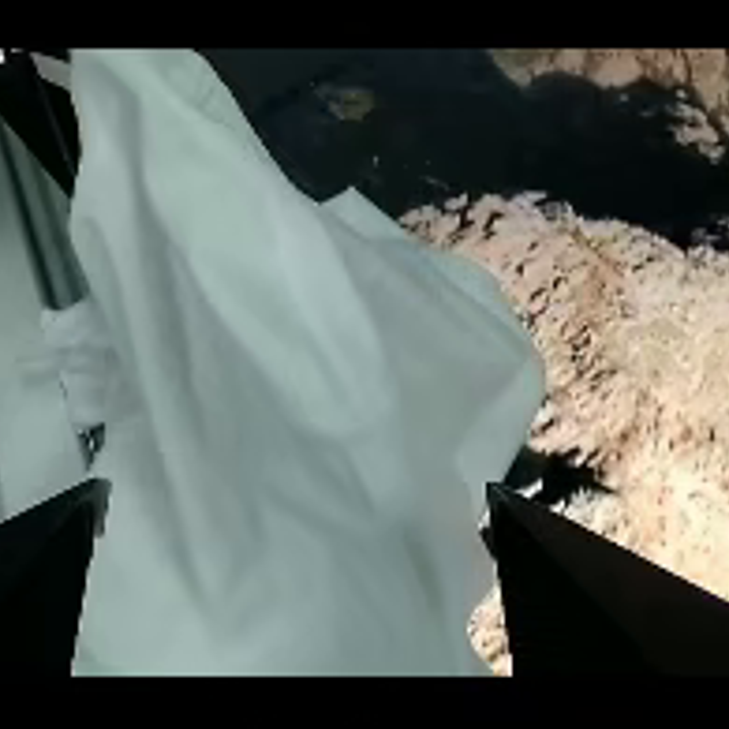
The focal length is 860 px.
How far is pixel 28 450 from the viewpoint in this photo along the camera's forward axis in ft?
1.88

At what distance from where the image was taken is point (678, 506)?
17.10 inches

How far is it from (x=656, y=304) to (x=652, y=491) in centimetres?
10.8

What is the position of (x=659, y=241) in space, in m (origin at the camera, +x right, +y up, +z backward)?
(0.165, 0.069, -0.504)

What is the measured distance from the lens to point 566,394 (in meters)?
0.48

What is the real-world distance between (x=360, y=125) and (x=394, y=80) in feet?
0.13

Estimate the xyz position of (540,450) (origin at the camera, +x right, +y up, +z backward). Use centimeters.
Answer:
(9.3, -4.6, -46.6)

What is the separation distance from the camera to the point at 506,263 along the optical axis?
1.719 feet

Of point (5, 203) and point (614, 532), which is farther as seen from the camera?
point (5, 203)

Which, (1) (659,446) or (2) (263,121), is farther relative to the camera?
(2) (263,121)

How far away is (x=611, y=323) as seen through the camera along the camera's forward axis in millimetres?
489

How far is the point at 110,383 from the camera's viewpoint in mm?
567

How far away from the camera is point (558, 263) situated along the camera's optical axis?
0.52 meters

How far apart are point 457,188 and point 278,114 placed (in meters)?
0.16

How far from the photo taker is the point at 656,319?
48.3cm

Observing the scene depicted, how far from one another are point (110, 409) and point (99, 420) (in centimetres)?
1.2

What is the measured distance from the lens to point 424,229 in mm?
550

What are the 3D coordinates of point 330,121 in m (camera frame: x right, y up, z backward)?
(-0.024, 0.170, -0.611)

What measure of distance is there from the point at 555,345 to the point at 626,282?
0.176 ft

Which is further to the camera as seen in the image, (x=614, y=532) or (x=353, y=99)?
(x=353, y=99)

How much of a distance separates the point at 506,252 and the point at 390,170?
10.5 centimetres
